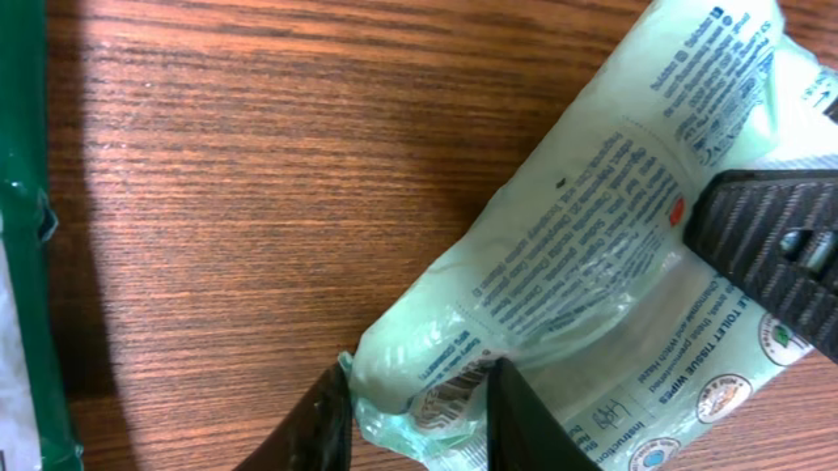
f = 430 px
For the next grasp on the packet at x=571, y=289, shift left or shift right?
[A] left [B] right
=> B
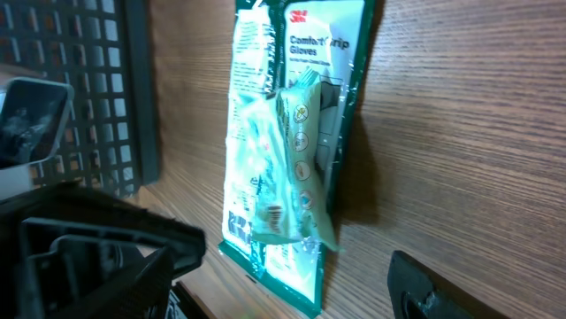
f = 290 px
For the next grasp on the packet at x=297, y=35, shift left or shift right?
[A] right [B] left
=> A
